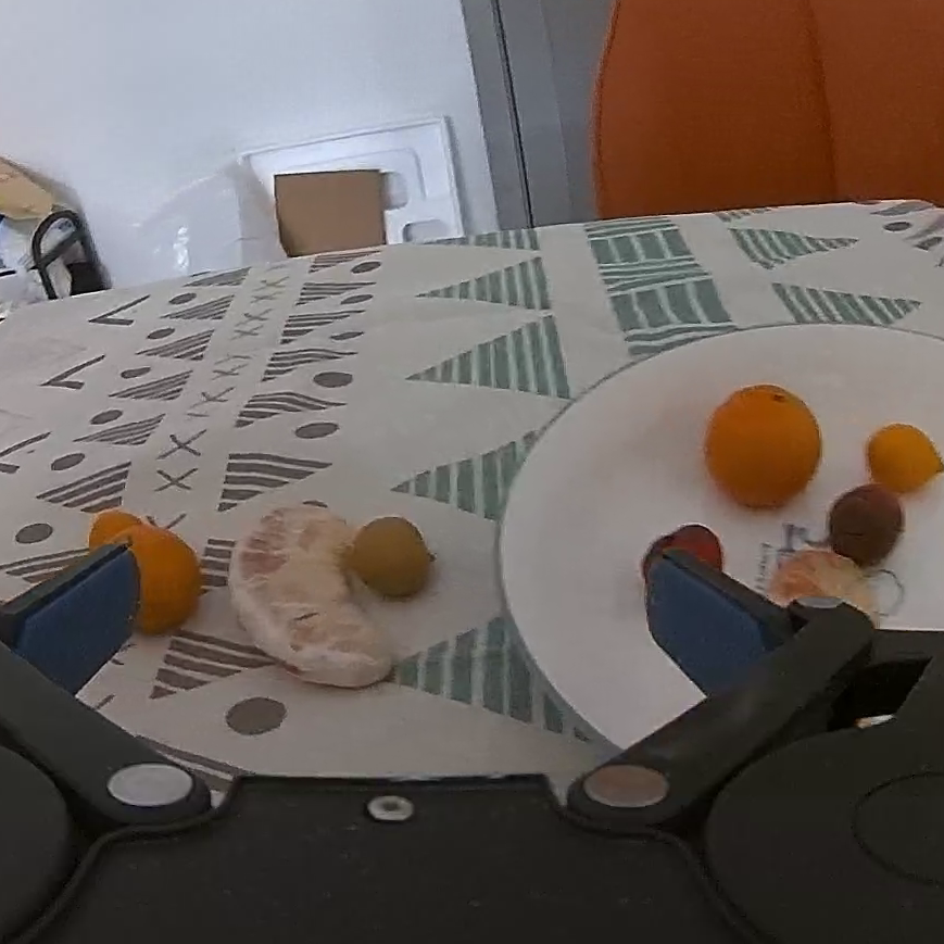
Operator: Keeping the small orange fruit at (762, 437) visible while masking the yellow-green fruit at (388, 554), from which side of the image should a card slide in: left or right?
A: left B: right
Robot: A: left
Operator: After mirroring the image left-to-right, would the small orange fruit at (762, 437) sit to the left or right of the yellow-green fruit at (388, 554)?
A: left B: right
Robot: A: left
